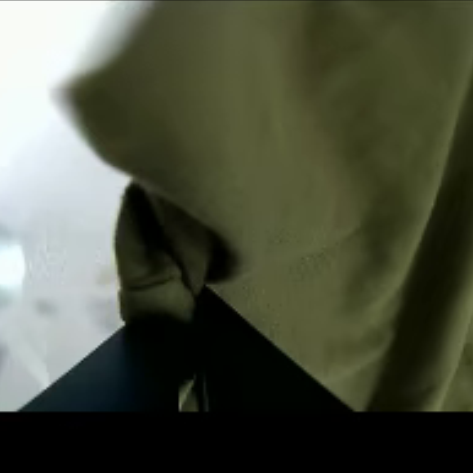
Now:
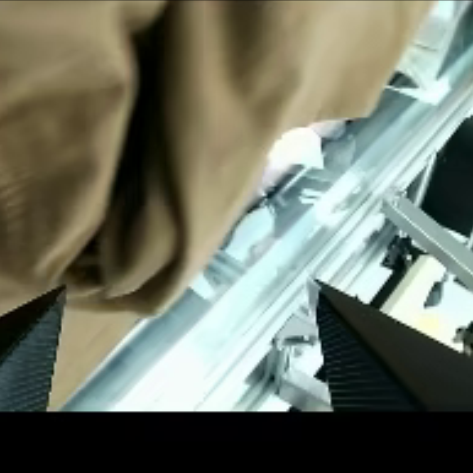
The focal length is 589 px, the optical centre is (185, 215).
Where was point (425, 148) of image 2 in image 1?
out of view
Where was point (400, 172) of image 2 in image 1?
out of view
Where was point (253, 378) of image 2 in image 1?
out of view
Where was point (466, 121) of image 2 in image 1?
out of view
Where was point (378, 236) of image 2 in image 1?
out of view
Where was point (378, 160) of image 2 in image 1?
out of view
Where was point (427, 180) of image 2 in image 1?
out of view
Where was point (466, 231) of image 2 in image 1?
out of view
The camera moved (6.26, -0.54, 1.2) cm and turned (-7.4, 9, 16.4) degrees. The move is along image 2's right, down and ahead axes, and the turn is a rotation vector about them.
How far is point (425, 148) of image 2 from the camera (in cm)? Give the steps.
In image 1: out of view, so can't triangulate
Depth ≈ 66.0 cm
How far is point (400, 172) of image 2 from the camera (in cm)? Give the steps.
In image 1: out of view, so can't triangulate
Depth ≈ 62.9 cm
